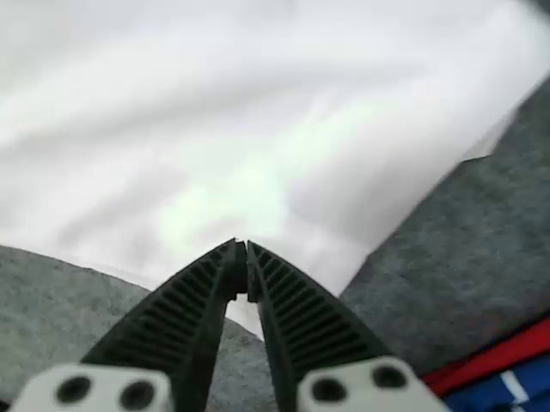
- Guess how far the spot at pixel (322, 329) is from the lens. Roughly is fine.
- It's roughly 4 in from the lens.
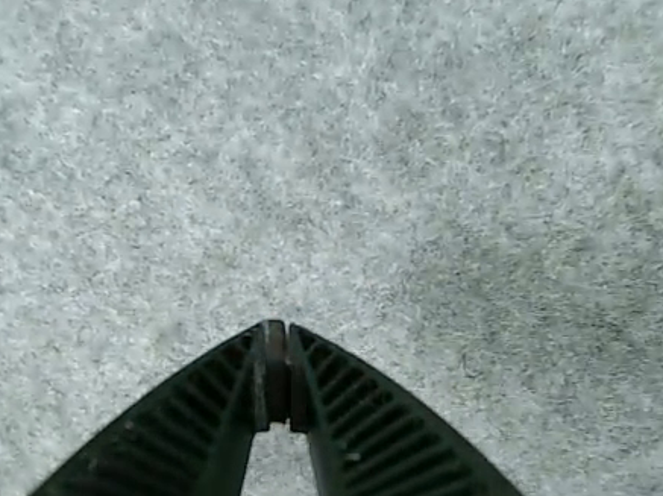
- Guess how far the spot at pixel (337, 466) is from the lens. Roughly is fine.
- It's roughly 4 in from the lens.
